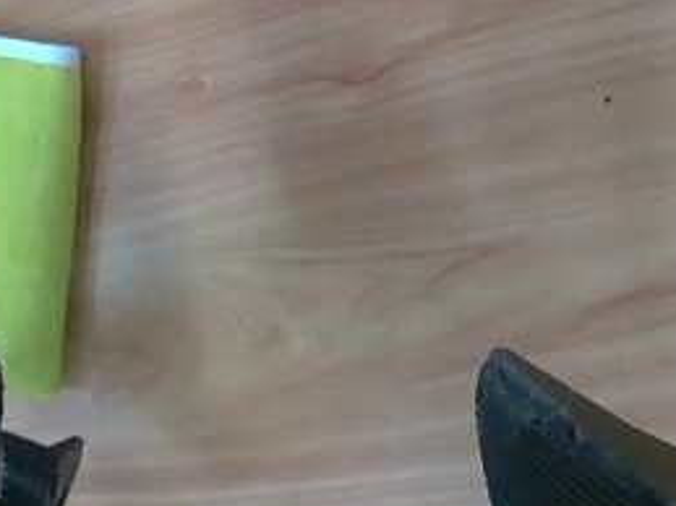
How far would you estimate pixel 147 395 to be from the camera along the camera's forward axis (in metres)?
0.366

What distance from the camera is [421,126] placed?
32.1cm

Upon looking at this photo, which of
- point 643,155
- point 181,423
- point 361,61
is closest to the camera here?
point 643,155

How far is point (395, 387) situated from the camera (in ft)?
1.097

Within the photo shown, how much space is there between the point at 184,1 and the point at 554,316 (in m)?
0.160

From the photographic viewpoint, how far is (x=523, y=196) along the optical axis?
0.313 metres

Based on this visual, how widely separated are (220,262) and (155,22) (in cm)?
8.6

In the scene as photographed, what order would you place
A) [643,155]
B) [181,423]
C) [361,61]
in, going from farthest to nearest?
[181,423]
[361,61]
[643,155]

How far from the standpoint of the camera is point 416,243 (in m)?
0.326

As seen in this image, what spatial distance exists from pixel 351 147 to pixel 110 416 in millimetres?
137

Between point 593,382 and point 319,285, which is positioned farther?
point 319,285

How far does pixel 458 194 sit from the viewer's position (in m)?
0.320

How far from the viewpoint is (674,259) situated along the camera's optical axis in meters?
0.302

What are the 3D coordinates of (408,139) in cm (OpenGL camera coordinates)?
(2.2, 3.6, -32.3)

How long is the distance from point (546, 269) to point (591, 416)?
0.199m

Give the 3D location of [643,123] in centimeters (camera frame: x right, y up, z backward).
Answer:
(8.8, 3.7, -30.0)

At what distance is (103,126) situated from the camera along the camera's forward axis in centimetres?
35.7

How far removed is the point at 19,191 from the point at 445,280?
154 millimetres

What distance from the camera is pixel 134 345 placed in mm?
365

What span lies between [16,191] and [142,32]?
73 mm

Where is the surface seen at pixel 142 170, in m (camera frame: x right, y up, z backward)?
(-0.070, 0.029, -0.355)

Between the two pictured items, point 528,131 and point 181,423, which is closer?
point 528,131
